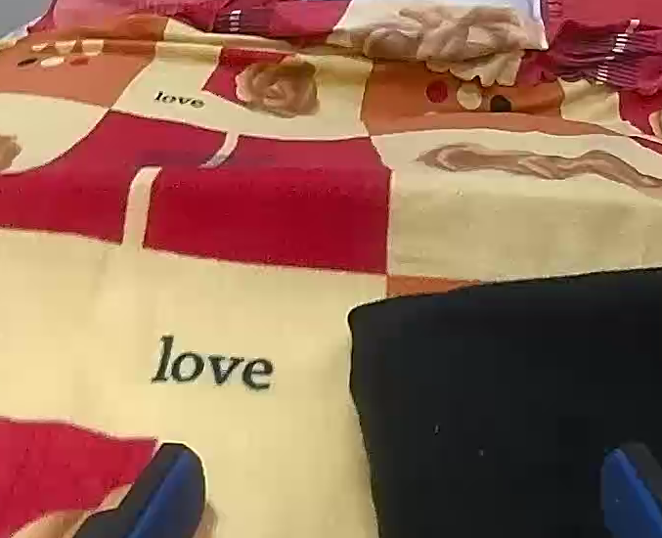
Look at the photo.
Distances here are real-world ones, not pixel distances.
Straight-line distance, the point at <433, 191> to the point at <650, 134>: 51.2 centimeters.
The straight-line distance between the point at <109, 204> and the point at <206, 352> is 9.5 centimeters.
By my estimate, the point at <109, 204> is 29.1 centimeters from the camera.
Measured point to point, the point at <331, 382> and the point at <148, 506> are 16.0 centimeters apart.
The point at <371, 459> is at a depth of 17.8 centimeters.
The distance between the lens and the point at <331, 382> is 25.0 centimeters.
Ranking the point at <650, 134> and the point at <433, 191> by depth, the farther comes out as the point at <650, 134>.
